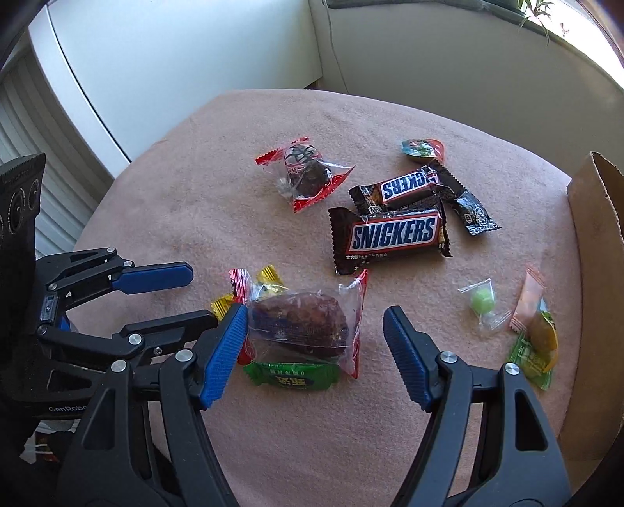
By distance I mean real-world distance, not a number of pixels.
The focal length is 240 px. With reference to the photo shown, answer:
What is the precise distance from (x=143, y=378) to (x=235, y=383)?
0.07 meters

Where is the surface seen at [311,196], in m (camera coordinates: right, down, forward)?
(-0.002, -0.034, 0.164)

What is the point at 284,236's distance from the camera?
172 millimetres

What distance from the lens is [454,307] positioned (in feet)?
0.41

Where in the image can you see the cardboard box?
(597,250)

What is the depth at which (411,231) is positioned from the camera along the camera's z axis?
0.13 m

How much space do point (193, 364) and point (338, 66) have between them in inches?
30.65

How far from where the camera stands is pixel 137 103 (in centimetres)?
26.8

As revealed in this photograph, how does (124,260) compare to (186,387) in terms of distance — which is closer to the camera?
(186,387)

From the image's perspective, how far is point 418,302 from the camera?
131mm

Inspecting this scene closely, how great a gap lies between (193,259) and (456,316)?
0.19m

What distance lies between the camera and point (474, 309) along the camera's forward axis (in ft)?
0.39

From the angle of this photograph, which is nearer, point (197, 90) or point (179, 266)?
point (179, 266)

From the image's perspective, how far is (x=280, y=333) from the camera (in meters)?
0.11

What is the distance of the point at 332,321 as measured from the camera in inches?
4.12

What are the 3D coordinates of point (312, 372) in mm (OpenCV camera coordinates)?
(0, 61, 106)

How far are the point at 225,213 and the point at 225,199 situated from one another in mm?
19

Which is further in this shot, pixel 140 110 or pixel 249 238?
pixel 140 110
